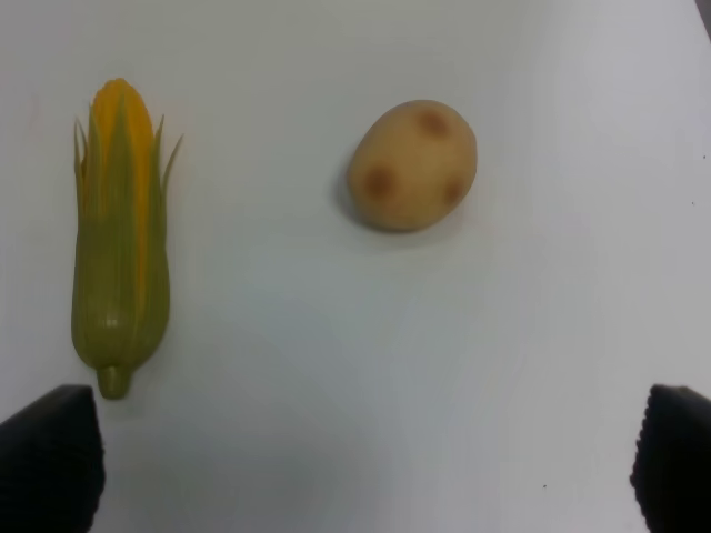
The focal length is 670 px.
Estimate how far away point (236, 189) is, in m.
0.415
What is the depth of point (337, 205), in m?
0.403
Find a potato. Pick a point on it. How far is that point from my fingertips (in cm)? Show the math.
Where the fingertips would meet: at (380, 442), depth ≈ 12.0 cm
Potato: at (413, 166), depth ≈ 34.9 cm
Ahead = object depth − fingertip depth = 34.9 − 12.0 = 22.9 cm
Right of the fingertips ≈ 2.6 cm
Down from the fingertips ≈ -8.6 cm
Distance = √(ahead² + right² + down²) = √(22.9² + 2.6² + (-8.6)²) = 24.6 cm
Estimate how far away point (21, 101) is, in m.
0.459
